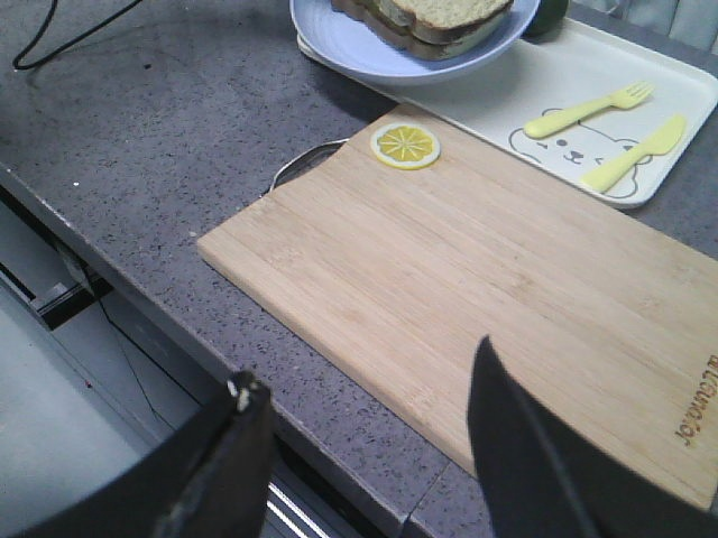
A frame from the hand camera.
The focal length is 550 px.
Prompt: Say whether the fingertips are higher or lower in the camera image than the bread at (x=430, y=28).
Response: The fingertips are lower in the camera image.

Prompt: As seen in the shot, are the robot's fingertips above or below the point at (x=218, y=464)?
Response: In the shot, the robot's fingertips are above the point at (x=218, y=464).

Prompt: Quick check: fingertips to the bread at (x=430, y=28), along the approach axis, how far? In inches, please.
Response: About 17.2 inches along the axis.

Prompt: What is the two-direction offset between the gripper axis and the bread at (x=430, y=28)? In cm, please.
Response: It's 6.0 centimetres to the right and 8.7 centimetres up.

